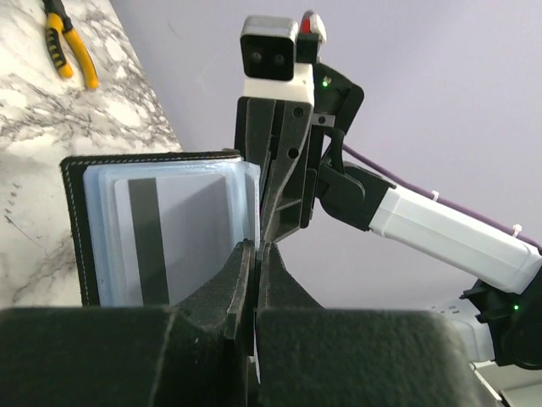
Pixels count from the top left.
i need the depth for the surface at (105,136)
=> 41.4 centimetres.
Tell me how far into the scene the surface at (414,137) sits, measured from the camera.
=> 60.8 centimetres.
distance from camera to the surface at (405,139)?
=> 61.1 centimetres.
